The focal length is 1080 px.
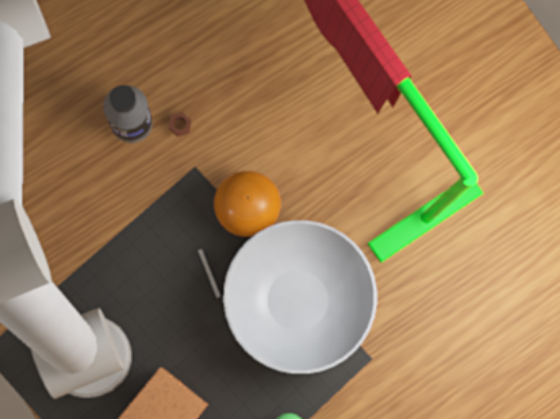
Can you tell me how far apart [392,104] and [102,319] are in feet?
1.330

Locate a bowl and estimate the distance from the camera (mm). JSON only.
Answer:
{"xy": [300, 296], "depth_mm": 1336}

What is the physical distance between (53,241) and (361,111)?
420 mm

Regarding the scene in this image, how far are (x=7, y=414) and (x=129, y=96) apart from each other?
1010 mm

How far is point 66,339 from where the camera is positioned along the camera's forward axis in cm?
104.7

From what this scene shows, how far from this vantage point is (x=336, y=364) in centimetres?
126.8

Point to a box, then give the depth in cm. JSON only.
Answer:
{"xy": [161, 414], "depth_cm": 123.1}

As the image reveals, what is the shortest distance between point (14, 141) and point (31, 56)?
52.5 cm

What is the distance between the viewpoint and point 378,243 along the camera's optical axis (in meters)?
1.345

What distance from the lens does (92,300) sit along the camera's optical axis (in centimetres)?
132.8

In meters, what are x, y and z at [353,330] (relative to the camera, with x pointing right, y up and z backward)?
(0.089, -0.146, -1.302)

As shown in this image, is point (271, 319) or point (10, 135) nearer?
point (10, 135)

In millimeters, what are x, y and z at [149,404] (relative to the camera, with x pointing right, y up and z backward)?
(-148, -222, -1232)

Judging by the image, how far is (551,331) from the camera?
4.421 ft

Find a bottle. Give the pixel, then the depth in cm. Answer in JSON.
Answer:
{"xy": [127, 114], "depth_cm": 126.7}

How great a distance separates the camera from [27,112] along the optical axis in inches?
53.74

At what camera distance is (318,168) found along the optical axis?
1.370m

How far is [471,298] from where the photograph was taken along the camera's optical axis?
4.430 ft
